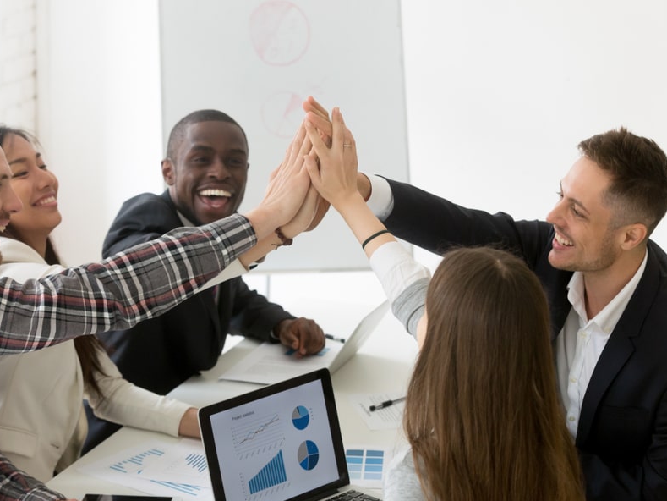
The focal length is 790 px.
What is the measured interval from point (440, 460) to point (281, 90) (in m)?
2.39

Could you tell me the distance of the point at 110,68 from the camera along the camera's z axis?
3677 mm

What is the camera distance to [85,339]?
1794 mm

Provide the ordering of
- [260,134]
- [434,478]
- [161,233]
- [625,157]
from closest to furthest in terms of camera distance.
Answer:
[434,478] < [625,157] < [161,233] < [260,134]

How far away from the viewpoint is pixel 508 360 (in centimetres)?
108

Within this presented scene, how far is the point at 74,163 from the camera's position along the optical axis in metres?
3.75

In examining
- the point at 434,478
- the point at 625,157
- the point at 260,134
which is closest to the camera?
the point at 434,478

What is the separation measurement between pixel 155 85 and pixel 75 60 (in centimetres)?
41

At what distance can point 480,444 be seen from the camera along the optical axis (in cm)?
109

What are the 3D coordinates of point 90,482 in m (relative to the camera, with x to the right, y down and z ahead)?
(-0.48, 0.46, 1.56)

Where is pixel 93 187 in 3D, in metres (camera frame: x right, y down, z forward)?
(-1.16, -0.30, 3.76)

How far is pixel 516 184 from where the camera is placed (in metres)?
3.49

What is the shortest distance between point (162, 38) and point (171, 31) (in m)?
0.04

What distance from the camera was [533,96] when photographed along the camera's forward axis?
3429mm

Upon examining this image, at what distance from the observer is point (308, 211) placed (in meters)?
1.64

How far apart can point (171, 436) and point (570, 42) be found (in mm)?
2474

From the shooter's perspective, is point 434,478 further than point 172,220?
No

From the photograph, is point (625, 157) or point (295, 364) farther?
point (295, 364)

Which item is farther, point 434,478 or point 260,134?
point 260,134

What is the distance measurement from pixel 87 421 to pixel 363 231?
964 mm

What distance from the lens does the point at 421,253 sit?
364 cm

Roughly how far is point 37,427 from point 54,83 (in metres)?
2.54

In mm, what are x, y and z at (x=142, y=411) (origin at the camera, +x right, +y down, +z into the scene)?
(-436, 367, 1793)
